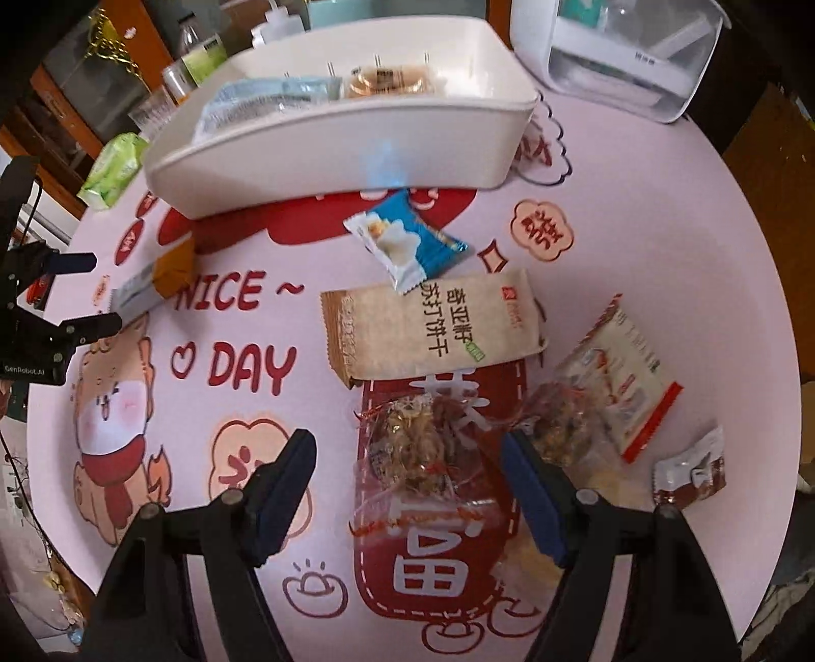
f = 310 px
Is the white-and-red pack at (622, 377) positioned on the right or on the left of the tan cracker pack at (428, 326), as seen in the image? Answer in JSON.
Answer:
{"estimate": "right"}
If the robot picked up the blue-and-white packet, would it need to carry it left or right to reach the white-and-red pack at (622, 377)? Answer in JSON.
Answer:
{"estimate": "right"}
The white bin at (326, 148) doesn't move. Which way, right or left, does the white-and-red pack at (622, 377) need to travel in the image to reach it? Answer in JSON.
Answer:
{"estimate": "left"}
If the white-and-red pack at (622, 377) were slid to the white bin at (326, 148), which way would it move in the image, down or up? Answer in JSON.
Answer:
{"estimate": "up"}
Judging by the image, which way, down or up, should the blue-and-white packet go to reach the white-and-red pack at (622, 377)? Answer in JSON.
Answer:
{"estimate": "down"}
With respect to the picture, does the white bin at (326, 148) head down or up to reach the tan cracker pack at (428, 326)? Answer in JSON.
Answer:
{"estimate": "down"}
